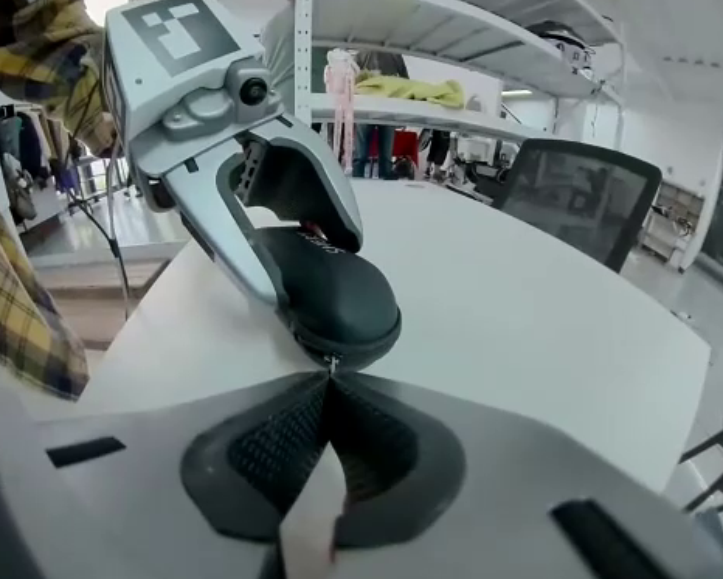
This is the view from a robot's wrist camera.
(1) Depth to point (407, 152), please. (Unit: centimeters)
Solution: ~286.7 cm
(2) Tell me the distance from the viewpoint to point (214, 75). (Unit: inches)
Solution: ~3.0 in
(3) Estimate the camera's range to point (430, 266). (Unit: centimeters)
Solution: ~27.4 cm
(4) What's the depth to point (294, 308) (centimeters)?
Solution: ~12.2 cm
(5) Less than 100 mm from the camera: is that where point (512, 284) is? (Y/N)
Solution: N
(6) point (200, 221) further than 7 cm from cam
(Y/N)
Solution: Y
